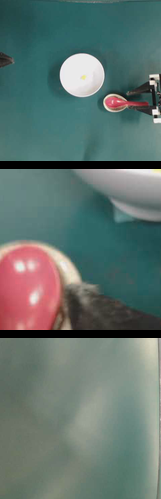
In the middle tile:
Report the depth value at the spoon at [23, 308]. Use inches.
around 9.3 in

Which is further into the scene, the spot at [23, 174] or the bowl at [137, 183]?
the spot at [23, 174]

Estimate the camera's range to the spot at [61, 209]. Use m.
around 0.327 m

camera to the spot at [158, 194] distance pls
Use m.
around 0.257 m

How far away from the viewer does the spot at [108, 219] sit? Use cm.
around 32.0 cm

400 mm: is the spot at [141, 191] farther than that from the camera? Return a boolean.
false

